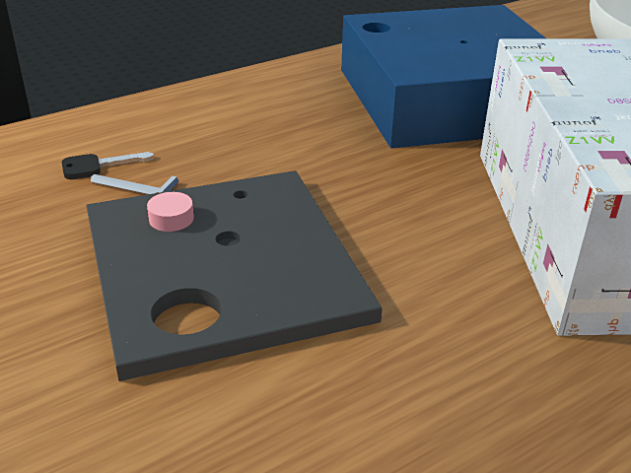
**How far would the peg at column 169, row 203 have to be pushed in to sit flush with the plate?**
Approx. 0.9 centimetres.

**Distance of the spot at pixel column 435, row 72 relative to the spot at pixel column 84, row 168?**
Approx. 20.7 centimetres.

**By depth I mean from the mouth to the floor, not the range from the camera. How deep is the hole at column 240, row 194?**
Approx. 0.4 centimetres.

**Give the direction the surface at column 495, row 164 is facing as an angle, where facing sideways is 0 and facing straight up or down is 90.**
Approx. 0°.

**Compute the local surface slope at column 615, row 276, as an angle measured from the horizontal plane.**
Approx. 90°.

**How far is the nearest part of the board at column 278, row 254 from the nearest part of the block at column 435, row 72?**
Approx. 6.8 centimetres.

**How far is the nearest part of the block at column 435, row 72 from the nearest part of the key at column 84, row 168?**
Approx. 13.7 centimetres.

